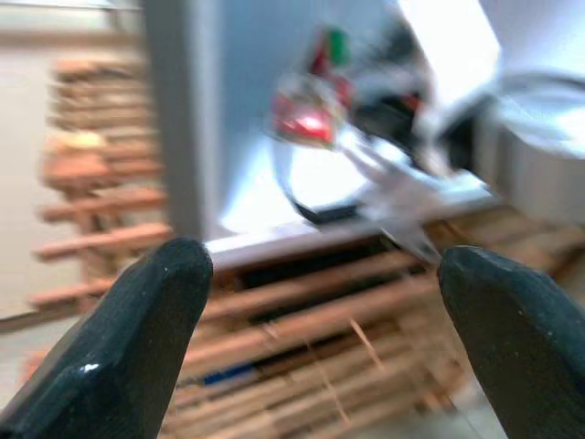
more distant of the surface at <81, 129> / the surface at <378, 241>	surface at <81, 129>
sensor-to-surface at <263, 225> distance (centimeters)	29.3
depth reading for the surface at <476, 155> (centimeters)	20.2
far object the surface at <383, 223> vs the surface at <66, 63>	surface at <66, 63>
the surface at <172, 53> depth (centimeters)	17.9
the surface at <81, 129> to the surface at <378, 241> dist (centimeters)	34.2
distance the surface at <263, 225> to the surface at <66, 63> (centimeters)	43.1
